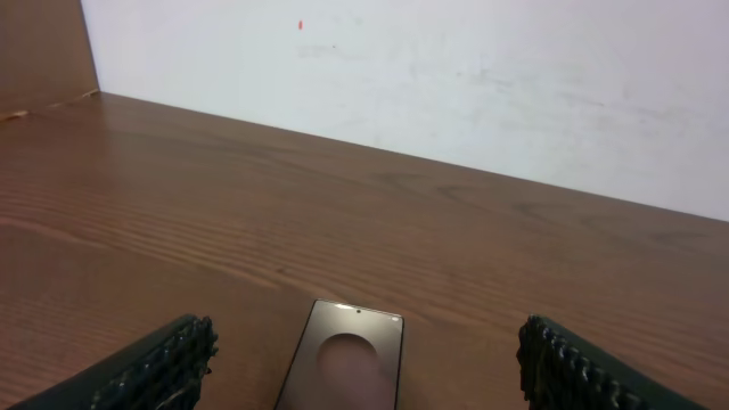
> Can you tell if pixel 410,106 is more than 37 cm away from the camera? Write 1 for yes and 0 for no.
1
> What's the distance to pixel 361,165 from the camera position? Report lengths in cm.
55.3
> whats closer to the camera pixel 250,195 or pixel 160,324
pixel 160,324
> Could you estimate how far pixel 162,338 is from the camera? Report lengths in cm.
7.9
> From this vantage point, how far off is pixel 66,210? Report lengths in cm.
36.7
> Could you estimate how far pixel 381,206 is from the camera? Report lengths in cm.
46.4
